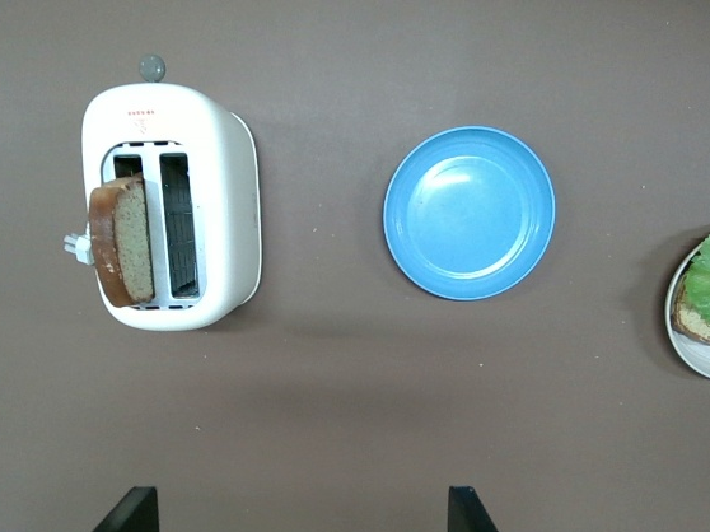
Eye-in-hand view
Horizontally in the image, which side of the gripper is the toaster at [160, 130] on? left
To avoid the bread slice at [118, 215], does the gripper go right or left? right
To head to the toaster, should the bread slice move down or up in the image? up
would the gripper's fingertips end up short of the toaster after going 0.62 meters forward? nope
